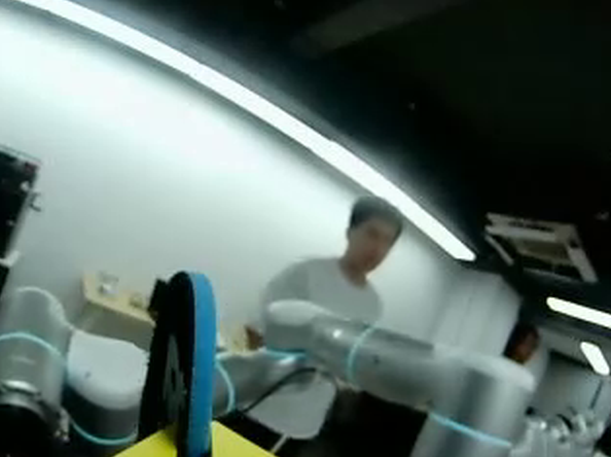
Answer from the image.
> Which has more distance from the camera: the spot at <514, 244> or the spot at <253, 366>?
the spot at <514, 244>
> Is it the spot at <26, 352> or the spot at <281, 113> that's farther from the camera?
the spot at <281, 113>
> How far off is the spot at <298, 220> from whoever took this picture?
3.70 metres
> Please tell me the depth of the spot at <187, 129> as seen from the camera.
3.09 metres
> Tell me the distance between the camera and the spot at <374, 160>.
3.70 metres
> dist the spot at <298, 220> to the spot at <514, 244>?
2.26 metres
